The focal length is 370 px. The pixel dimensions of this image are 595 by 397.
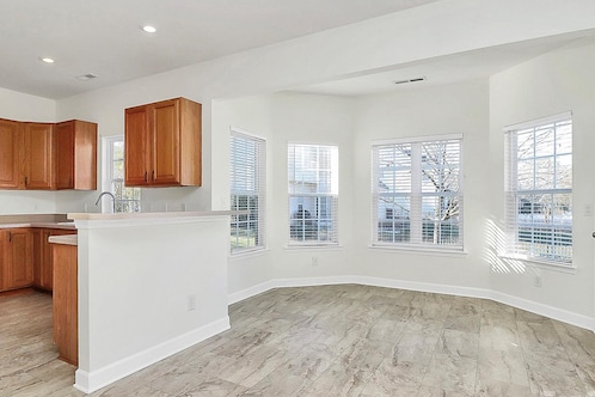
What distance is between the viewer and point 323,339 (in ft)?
11.1

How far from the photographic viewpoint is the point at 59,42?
3633mm

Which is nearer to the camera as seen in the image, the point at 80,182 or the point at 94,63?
the point at 94,63

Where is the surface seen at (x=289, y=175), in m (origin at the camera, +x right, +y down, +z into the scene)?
(-0.12, -0.34, 5.54)

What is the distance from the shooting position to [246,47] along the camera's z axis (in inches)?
150

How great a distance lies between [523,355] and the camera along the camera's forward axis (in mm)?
3057

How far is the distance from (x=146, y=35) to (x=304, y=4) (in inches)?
61.5

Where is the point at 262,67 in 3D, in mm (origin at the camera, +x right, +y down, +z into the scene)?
(-364, -1327, 3802)

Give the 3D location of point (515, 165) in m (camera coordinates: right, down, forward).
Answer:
(2.64, -0.40, 4.66)

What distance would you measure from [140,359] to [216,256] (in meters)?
1.12

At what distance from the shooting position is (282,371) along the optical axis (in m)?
2.71

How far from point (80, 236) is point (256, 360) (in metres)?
1.59

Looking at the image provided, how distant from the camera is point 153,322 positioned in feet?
9.38

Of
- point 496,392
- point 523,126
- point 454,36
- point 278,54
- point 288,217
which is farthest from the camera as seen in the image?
point 288,217

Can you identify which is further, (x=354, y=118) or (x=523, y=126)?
(x=354, y=118)

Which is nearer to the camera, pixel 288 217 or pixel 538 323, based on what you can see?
pixel 538 323

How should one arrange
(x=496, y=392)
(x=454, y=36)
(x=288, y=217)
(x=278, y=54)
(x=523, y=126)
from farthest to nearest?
(x=288, y=217) → (x=523, y=126) → (x=278, y=54) → (x=454, y=36) → (x=496, y=392)

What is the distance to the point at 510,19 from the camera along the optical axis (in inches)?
111

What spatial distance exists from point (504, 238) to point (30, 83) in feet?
21.1

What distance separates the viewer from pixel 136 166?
4.14m

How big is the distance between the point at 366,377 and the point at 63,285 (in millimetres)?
2386

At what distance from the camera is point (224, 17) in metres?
3.21

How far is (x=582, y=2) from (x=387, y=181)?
3.21 meters
